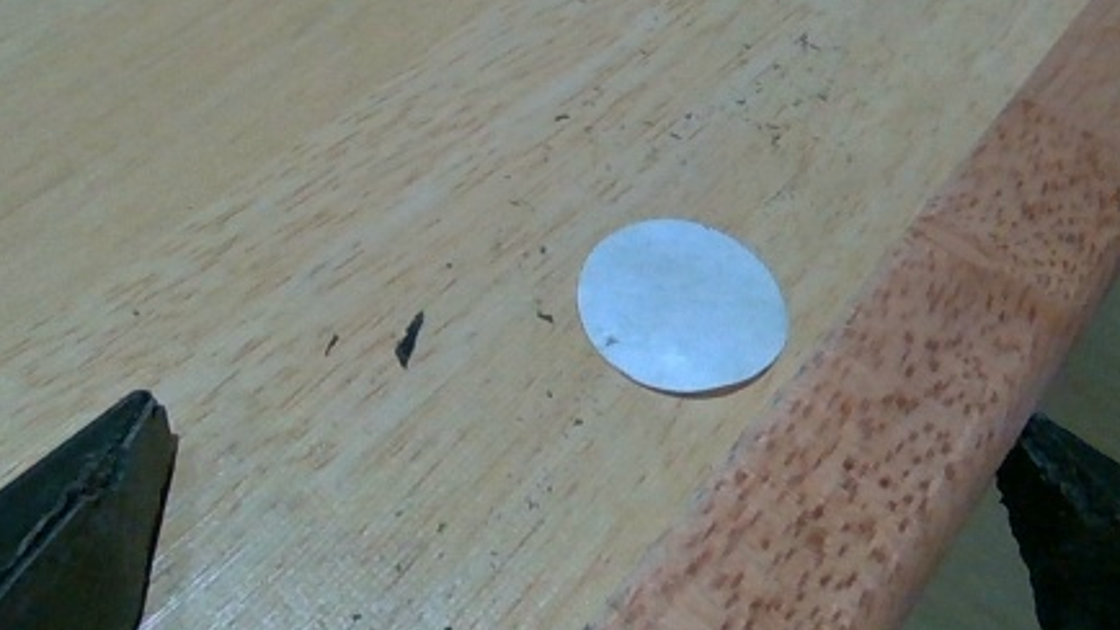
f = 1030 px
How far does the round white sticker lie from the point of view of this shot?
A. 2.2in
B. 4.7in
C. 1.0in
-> B
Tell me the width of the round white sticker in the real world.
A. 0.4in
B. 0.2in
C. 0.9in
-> C
